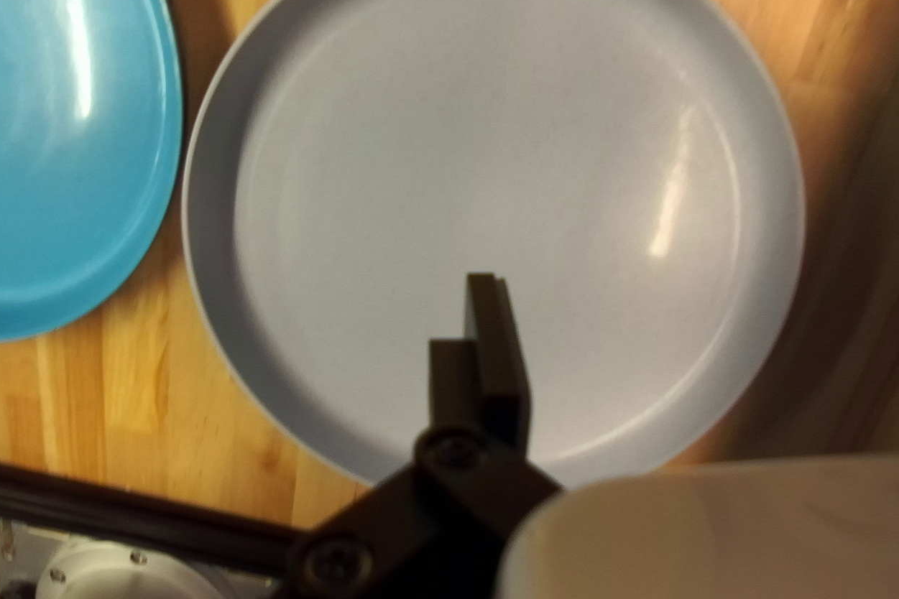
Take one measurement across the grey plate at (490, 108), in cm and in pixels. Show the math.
True span ~ 24.5 cm
Edge pixels: (185, 208), (802, 208)
Span in the image = 802 - 185 = 617 px
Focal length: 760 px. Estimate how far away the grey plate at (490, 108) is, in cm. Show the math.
Depth = focal length * true span / span in the image = 760 * 24.5 / 617 = 30.2 cm
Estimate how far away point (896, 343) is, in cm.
32.8
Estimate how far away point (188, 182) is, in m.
0.314
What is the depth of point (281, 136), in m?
0.323
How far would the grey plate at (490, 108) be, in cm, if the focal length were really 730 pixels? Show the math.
Depth = focal length * true span / span in the image = 730 * 24.5 / 617 = 29.0 cm
